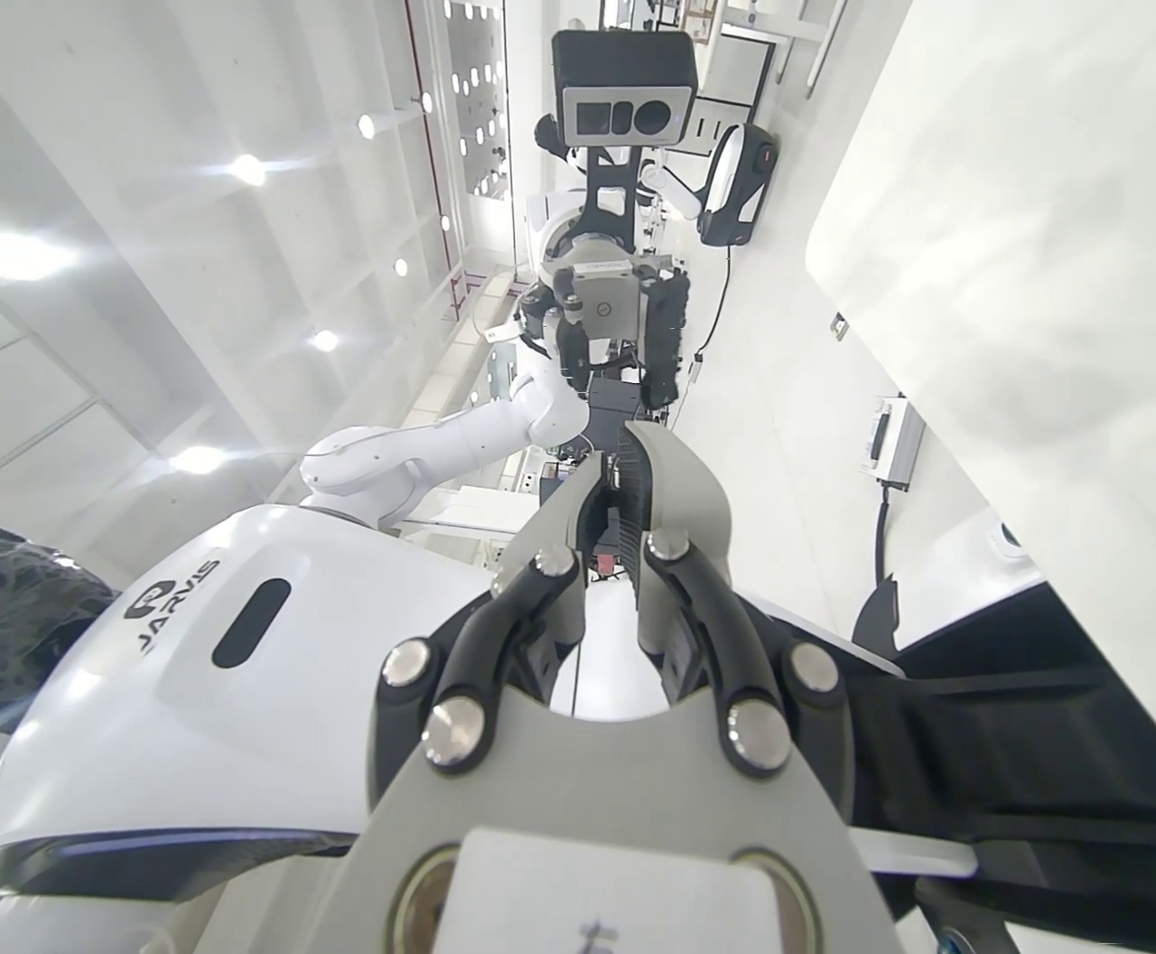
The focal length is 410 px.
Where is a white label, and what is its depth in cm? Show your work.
Position in the image: (519, 893)
Edges: (450, 891), (773, 891)
Apparent span = 773 - 450 = 323 px
Physical span ≈ 3.6 cm
Depth = focal length × physical span / apparent span = 410 × 3.6 / 323 = 4.6 cm
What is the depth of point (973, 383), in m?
0.294
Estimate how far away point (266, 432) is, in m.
4.623
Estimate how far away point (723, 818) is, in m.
0.051
